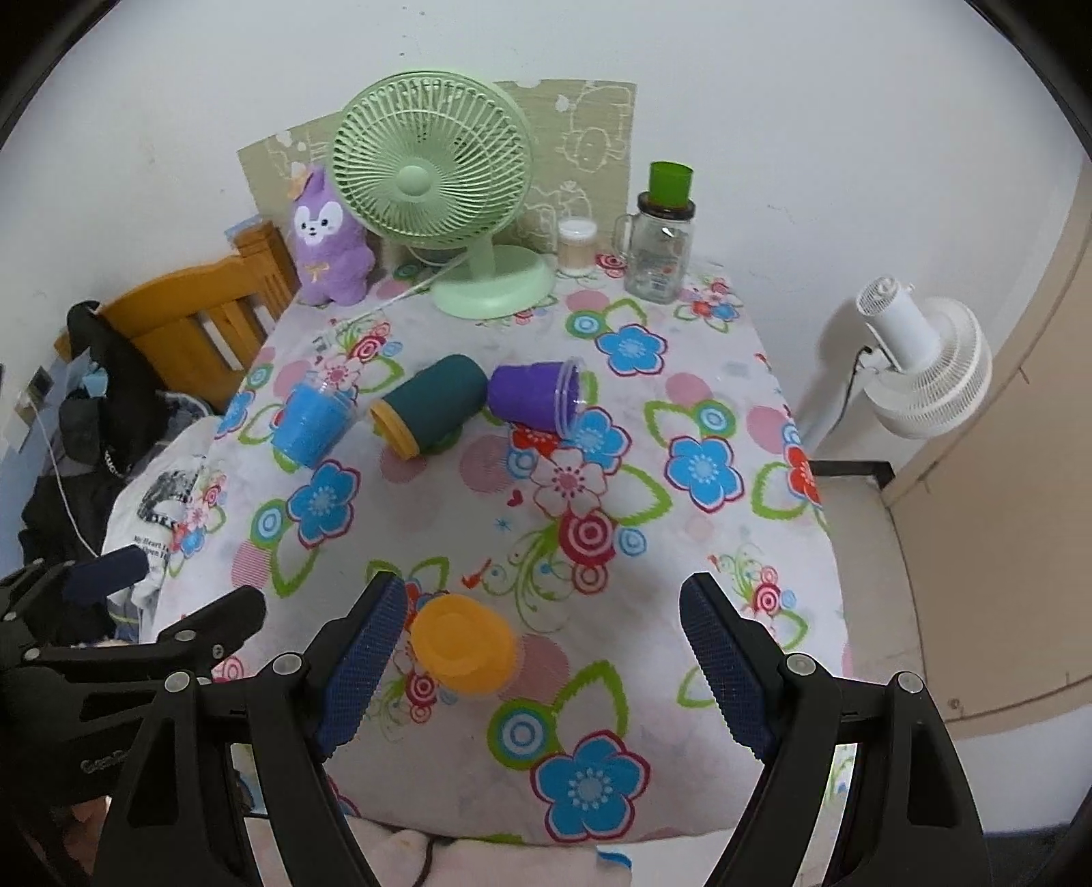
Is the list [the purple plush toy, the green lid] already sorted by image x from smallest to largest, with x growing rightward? Yes
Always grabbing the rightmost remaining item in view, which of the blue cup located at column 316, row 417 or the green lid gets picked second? The blue cup
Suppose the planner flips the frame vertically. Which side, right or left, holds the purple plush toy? Left
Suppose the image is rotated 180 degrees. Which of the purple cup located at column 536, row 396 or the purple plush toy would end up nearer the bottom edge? The purple plush toy
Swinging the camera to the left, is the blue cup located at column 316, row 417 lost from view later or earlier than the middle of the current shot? Later
